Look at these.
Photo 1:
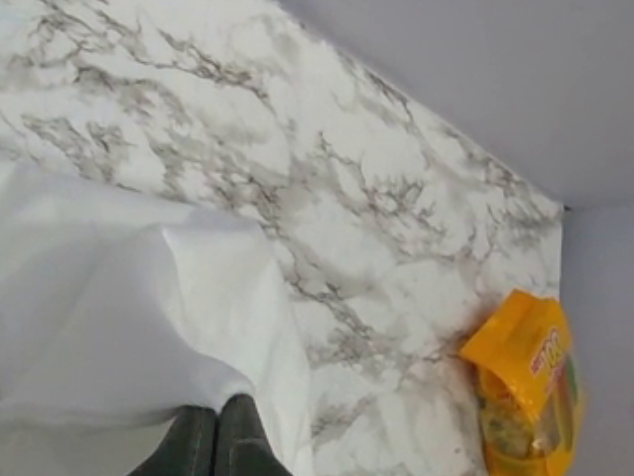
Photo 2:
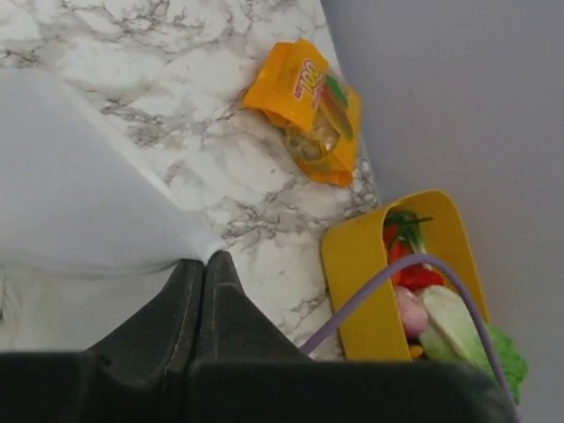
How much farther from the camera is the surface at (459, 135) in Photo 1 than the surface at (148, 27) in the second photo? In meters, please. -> 0.163 m
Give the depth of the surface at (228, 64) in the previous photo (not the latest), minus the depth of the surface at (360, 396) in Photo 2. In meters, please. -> 0.496 m
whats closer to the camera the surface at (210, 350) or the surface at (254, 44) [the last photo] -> the surface at (210, 350)
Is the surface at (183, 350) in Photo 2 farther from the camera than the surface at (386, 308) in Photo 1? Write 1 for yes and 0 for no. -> 0
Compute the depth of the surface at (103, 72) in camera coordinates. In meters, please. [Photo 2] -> 0.554 m
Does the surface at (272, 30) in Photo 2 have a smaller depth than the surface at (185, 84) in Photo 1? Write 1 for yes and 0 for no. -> 0
